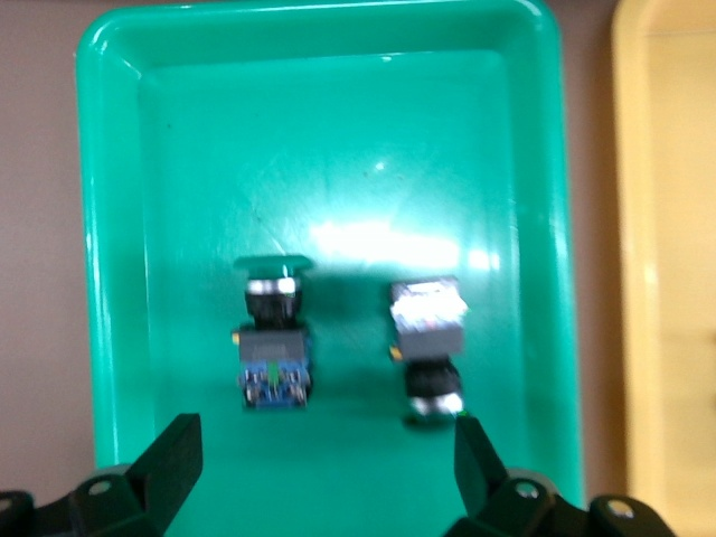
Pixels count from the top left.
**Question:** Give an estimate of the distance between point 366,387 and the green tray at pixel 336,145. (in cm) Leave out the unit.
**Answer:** 13.9

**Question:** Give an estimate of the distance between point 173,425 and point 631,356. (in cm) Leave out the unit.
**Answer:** 21.5

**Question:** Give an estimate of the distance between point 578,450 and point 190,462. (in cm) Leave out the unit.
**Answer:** 19.1

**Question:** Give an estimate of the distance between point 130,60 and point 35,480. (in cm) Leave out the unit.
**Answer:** 24.4

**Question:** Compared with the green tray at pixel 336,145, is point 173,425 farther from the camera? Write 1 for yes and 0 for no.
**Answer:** 0

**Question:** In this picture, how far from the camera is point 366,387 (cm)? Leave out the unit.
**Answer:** 24.8

